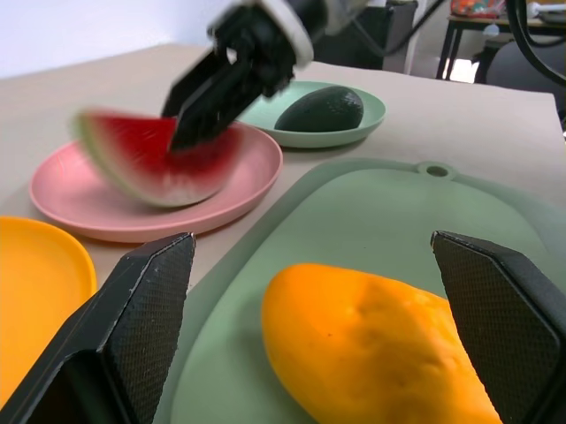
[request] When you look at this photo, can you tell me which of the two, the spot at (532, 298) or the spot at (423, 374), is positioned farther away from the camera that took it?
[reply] The spot at (423, 374).
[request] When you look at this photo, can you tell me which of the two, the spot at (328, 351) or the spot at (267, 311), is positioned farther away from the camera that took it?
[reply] The spot at (267, 311).
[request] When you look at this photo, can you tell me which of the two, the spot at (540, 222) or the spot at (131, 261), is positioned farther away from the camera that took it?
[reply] The spot at (540, 222).
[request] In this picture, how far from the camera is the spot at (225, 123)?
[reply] 23.1cm.
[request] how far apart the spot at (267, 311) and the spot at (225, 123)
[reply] 14.1cm.
